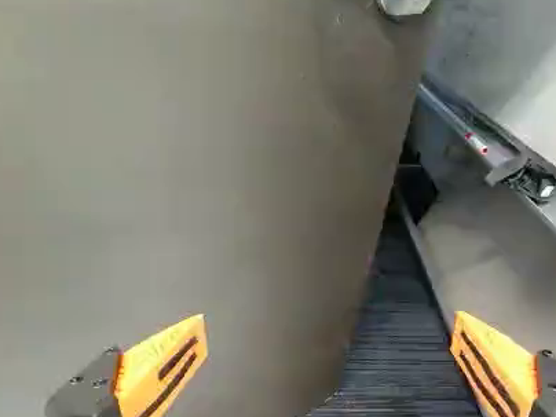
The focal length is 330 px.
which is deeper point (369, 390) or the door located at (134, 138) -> point (369, 390)
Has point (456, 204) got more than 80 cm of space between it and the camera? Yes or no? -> yes
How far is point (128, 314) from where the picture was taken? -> 44.3 cm
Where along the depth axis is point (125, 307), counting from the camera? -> 43.6 cm
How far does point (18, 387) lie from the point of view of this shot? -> 42.9 cm
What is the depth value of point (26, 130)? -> 30.8 cm
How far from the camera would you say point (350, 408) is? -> 89.9 cm
